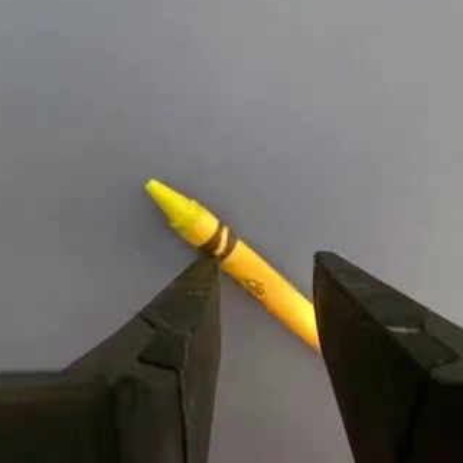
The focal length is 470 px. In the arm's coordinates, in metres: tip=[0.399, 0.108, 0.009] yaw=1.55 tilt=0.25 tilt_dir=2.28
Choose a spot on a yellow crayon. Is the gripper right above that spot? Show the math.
Yellow crayon: at (235, 269)
Where the gripper would land: (250, 266)
Error right in the picture ~ -0.004 m
Error up in the picture ~ -0.001 m
Picture right, in the arm's axes = (cos(yaw), sin(yaw)) = (cos(1.55), sin(1.55)) = (0.021, 1.000)
Picture up, in the arm's axes = (-sin(yaw), cos(yaw)) = (-1.000, 0.021)
Move = error right * picture right + error up * picture up = -0.004 * (0.021, 1.000) + (-0.001) * (-1.000, 0.021) = (0.001, -0.004) m
Goal = tip + move = (0.399, 0.108) + (0.001, -0.004) = (0.400, 0.104) m
Distance to move = sqrt(0.001**2 + (-0.004)**2) = 0.004 m
Lined up (within 0.02 m)? 0.004 < 0.02, so yes
